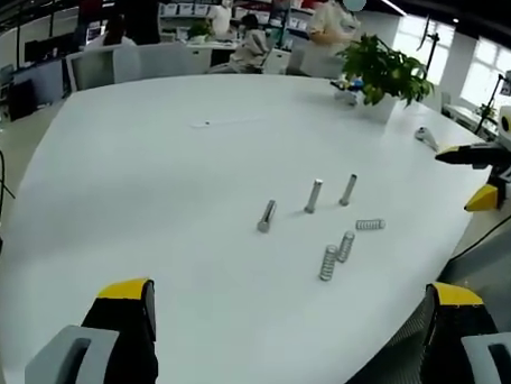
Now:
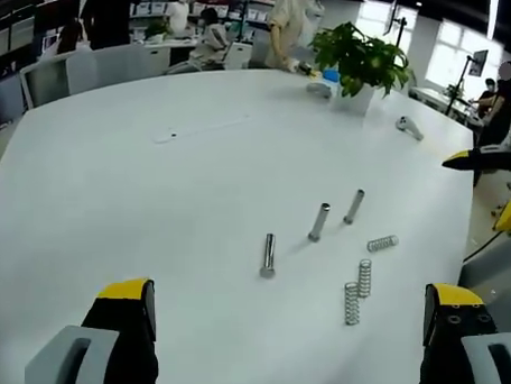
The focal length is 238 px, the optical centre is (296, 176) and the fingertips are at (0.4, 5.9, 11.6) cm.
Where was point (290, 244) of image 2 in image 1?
[288, 211]
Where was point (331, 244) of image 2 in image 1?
[323, 217]
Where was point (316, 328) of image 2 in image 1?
[293, 276]
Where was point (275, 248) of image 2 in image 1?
[274, 212]
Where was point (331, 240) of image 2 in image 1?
[323, 215]
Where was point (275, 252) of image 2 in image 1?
[273, 214]
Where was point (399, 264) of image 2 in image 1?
[382, 244]
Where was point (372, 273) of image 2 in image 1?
[353, 245]
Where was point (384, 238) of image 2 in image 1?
[373, 221]
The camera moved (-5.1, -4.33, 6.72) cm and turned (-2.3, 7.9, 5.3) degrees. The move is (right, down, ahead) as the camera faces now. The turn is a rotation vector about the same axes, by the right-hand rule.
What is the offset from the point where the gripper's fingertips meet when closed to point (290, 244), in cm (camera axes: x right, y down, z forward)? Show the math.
Match in image 1: (288, 211)
Lens distortion: small
Corrected for the turn = (288, 211) rotated by (2.3, -7.9, -5.3) degrees = (258, 204)
Parallax in y = 204 - 244 = -40 px
Pixels from centre = 204 - 176 = 28 px
Depth = (focal length * move down - pixels from centre * move ahead) / parallax = (238 * (-4.33) - 28 * 6.72) / (-40) = (-1030.54 - 188.16) / (-40) = -1218.7 / (-40) = 30.5 cm
Right of the camera ≈ -0.7 cm
Down from the camera ≈ 9.0 cm
Offset = (right, down, depth) - fingertips = (-0.7, 9.0, 30.5) - (0.4, 5.9, 11.6) = (-1.1, 3.1, 18.9) cm
Between the fingers? no
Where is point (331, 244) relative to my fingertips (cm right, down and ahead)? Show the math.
Match in image 1: (323, 217)
Lens distortion: small
Corrected for the turn = (323, 217) rotated by (2.3, -7.9, -5.3) degrees = (293, 206)
Parallax in x = 293 - 331 = -38 px
Pixels from centre = 293 - 296 = -3 px
Depth = (focal length * move right - pixels from centre * move ahead) / parallax = (238 * (-5.1) - (-3) * 6.72) / (-38) = (-1213.8 - (-20.16)) / (-38) = -1193.64 / (-38) = 31.4 cm
Right of the camera ≈ 4.8 cm
Down from the camera ≈ 9.3 cm
Offset = (right, down, depth) - fingertips = (4.8, 9.3, 31.4) - (0.4, 5.9, 11.6) = (4.4, 3.4, 19.8) cm
Between the fingers? no
